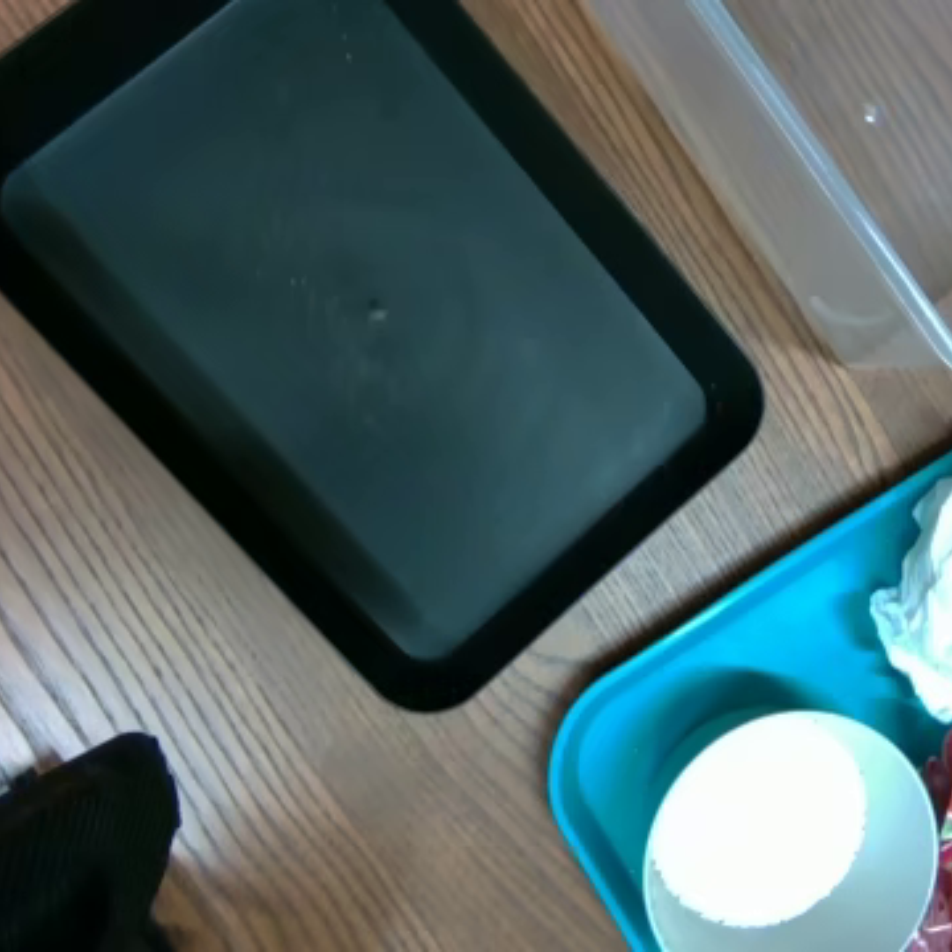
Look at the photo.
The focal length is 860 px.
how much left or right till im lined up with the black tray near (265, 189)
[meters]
Roughly 0.125 meters to the left for the black tray near (265, 189).

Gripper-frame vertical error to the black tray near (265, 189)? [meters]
The up/down move of the end effector in its own frame that lines it up with the black tray near (265, 189) is 0.027 meters up.

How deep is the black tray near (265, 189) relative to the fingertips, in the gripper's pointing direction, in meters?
Roughly 0.281 meters ahead of the tips.

